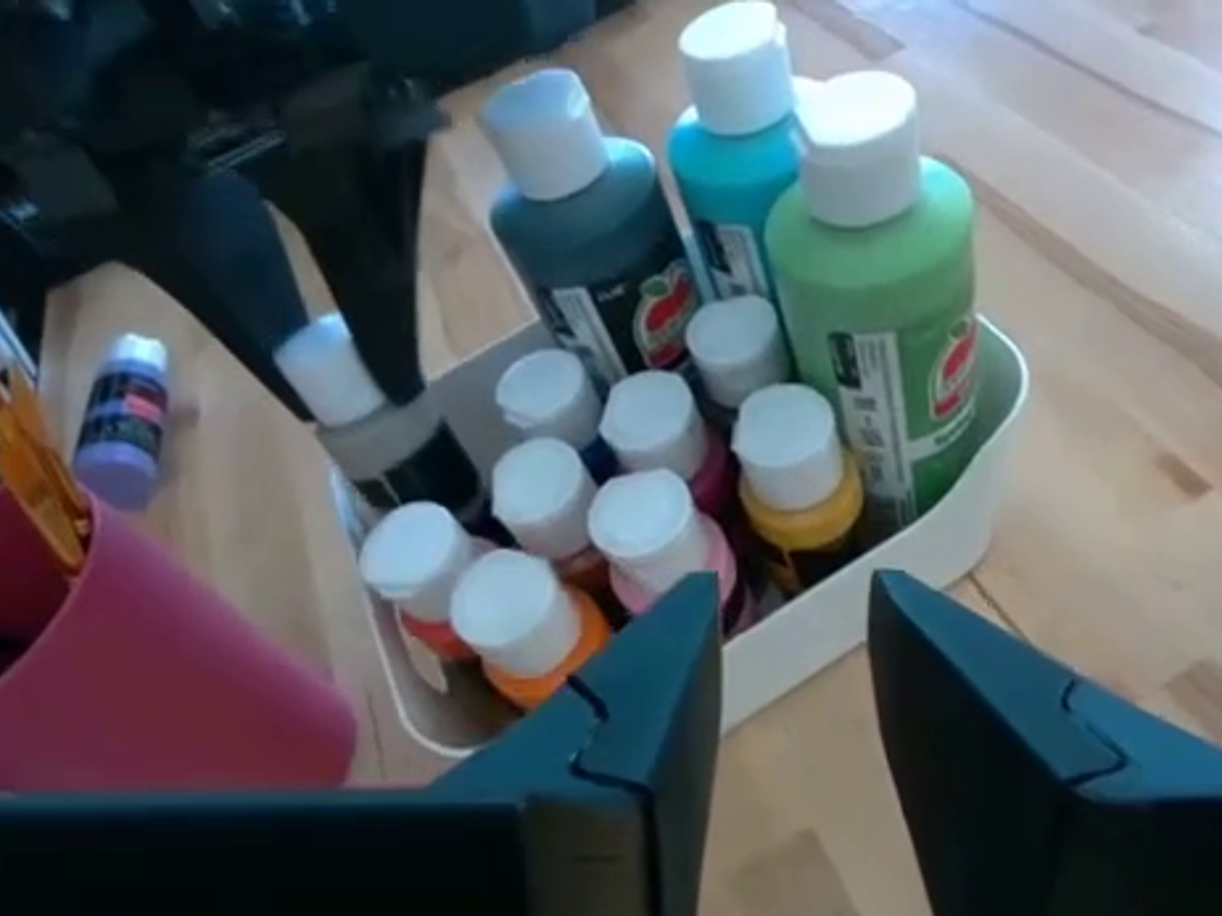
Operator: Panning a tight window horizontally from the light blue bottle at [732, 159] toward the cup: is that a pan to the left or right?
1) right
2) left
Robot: 2
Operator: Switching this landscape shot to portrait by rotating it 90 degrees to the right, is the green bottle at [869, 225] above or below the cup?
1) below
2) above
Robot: 1
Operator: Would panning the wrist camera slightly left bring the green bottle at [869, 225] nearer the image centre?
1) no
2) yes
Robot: 1
